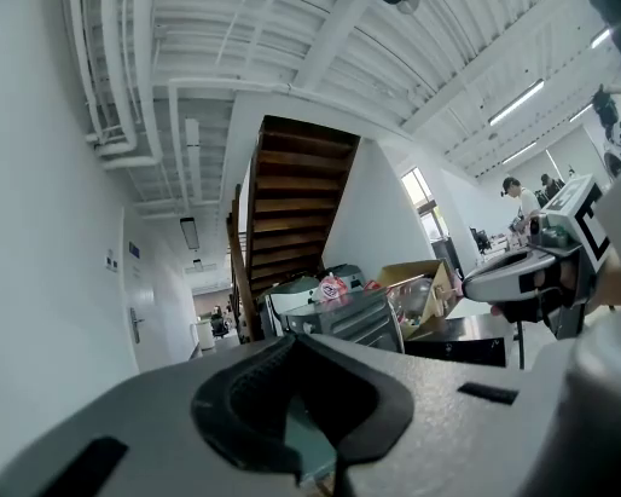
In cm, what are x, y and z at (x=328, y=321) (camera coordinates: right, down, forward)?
(8.8, 35.1, 85.3)

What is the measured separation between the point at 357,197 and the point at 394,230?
652mm

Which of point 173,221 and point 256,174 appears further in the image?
point 173,221

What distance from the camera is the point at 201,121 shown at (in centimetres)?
129.7

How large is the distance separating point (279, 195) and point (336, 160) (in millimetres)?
859

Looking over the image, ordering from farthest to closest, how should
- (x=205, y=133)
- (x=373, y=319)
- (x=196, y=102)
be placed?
(x=205, y=133) → (x=196, y=102) → (x=373, y=319)

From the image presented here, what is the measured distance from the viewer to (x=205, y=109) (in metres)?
1.204

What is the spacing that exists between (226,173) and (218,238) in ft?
8.048

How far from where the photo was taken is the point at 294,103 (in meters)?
1.244

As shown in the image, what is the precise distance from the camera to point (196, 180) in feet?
5.477

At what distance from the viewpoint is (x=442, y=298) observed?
111.2 centimetres

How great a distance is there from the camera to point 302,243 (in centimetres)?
279.3

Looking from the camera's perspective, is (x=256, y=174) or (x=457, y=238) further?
(x=457, y=238)

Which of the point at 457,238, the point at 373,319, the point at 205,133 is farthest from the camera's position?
the point at 457,238

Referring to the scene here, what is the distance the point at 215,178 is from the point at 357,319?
89.68 inches

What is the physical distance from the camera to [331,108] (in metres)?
1.379

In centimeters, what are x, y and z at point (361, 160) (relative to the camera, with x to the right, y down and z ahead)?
(66.6, -111.4, 216.9)

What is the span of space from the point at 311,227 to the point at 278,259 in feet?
2.189

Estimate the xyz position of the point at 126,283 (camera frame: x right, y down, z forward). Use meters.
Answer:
(-1.678, 0.334, 1.185)

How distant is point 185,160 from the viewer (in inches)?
59.92

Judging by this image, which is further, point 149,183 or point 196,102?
point 149,183

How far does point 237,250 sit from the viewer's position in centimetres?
264.5

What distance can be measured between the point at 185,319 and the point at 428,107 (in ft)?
19.791
